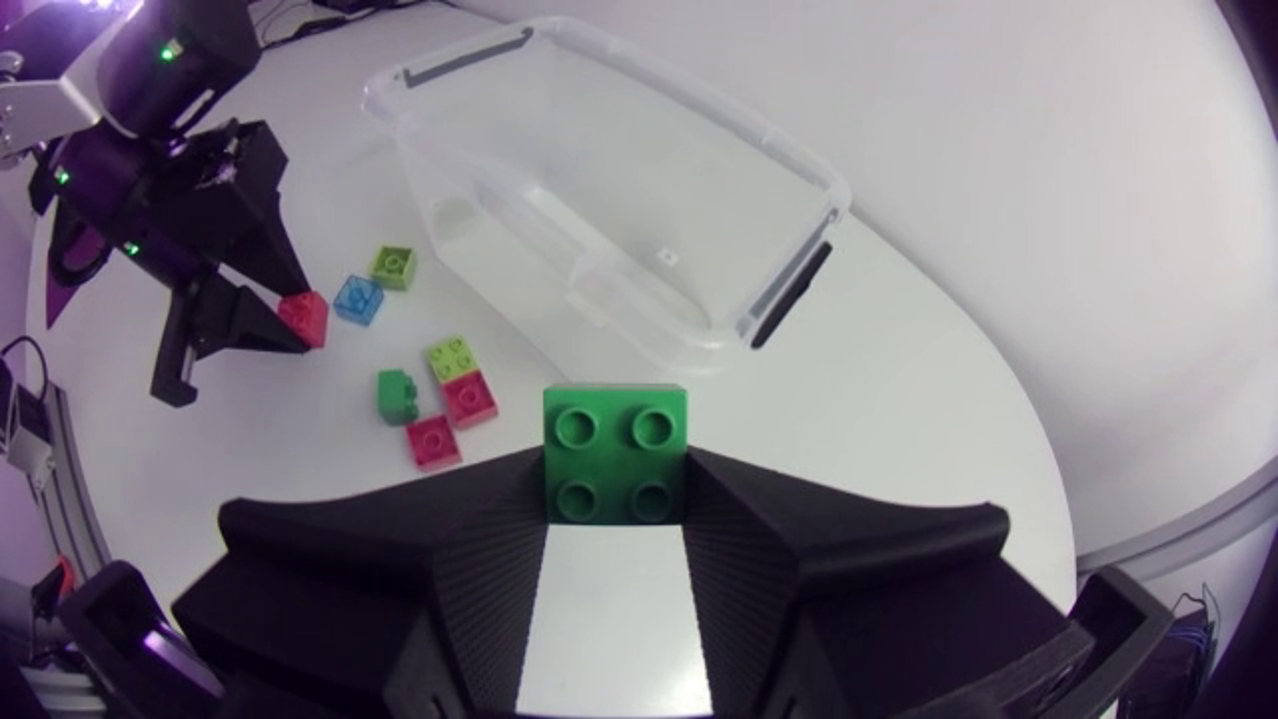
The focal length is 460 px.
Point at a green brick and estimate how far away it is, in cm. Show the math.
Location: (618, 458)
Opposite edges: (544, 454), (685, 454)
Size in the image = 685 - 544 = 141 px
True size ~ 3.1 cm
Depth = focal length * true size / size in the image = 460 * 3.1 / 141 = 10.1 cm
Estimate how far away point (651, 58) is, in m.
0.29
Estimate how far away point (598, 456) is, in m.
0.10
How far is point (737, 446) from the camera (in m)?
0.34
